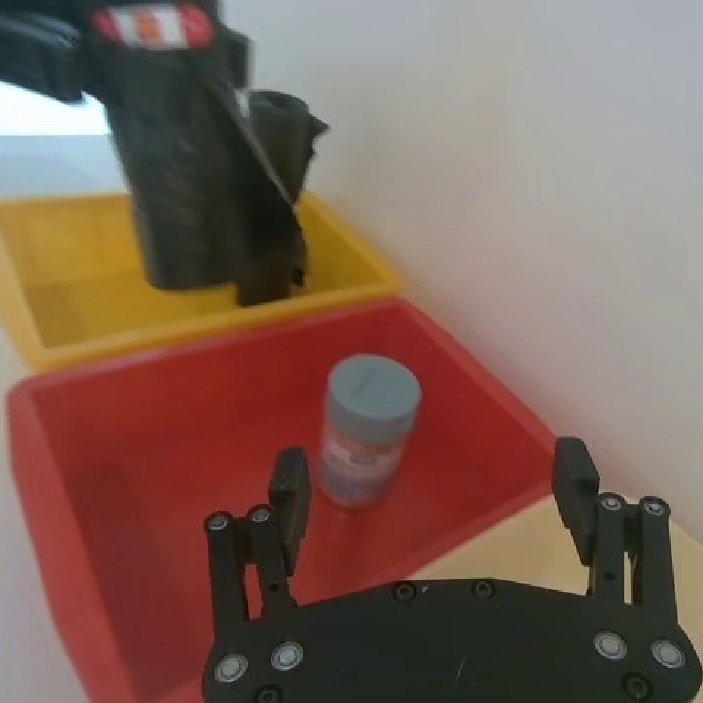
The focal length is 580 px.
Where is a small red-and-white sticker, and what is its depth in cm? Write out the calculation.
Position in the image: (160, 28)
Endpoints: (97, 30), (211, 24)
Size in pixels = √((211 − 97)² + (30 − 24)²) = 114 px
Real size ≈ 3.3 cm
Distance = focal length × real size / size in pixels = 580 × 3.3 / 114 = 16.8 cm
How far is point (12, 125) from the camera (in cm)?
56.1
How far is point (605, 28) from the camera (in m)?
0.268
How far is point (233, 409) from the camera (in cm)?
34.4
